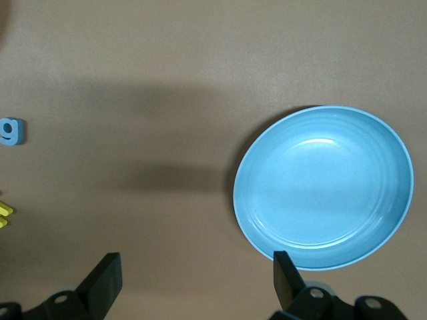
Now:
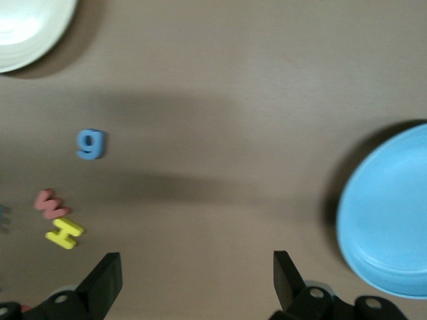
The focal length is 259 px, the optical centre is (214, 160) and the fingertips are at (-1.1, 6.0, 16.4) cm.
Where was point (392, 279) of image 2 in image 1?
[293, 253]
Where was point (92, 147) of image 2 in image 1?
[10, 134]
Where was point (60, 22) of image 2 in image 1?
out of view
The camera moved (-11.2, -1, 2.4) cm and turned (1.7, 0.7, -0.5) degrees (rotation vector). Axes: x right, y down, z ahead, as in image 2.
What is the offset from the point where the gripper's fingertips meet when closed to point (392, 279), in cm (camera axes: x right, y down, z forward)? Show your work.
Same point in image 1: (293, 253)
Lens distortion: small
Corrected for the turn = (293, 253) rotated by (-1.7, -0.7, 0.5) degrees = (290, 262)
Disparity in x = 290 - 392 = -102 px
Pixels from centre = 290 - 214 = 76 px
Depth = (focal length * move right - pixels from centre * move ahead) / disparity = (259 * (-11.2) - 76 * 2.4) / (-102) = (-2900.8 - 182.4) / (-102) = -3083.2 / (-102) = 30.2 cm
Right of the camera: about 21.0 cm
Down from the camera: about 14.0 cm
Offset = (right, down, depth) - fingertips = (21.0, 14.0, 30.2) - (-1.1, 6.0, 16.4) = (22.1, 8.0, 13.8) cm
Would closing now pinch that exact spot? no
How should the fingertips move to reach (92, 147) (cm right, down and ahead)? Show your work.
Same point in image 1: (10, 134)
Lens distortion: small
Corrected for the turn = (10, 134) rotated by (-1.7, -0.7, 0.5) degrees = (6, 140)
Disparity in x = 6 - 92 = -86 px
Pixels from centre = 6 - 214 = -208 px
Depth = (focal length * move right - pixels from centre * move ahead) / disparity = (259 * (-11.2) - (-208) * 2.4) / (-86) = (-2900.8 - (-499.2)) / (-86) = -2401.6 / (-86) = 27.9 cm
Right of the camera: about -13.3 cm
Down from the camera: about -1.4 cm
Offset = (right, down, depth) - fingertips = (-13.3, -1.4, 27.9) - (-1.1, 6.0, 16.4) = (-12.2, -7.4, 11.5) cm
Would closing now pinch that exact spot? no
